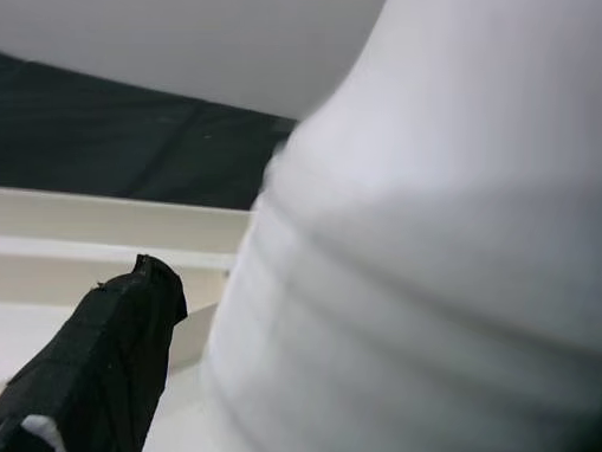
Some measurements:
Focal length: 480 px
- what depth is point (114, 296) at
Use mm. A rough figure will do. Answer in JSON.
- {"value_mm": 78}
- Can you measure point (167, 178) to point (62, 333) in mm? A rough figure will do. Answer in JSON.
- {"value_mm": 410}
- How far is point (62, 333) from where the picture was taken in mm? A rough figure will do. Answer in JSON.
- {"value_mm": 70}
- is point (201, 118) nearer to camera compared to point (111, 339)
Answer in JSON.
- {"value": false}
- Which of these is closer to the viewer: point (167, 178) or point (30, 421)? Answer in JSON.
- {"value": "point (30, 421)"}
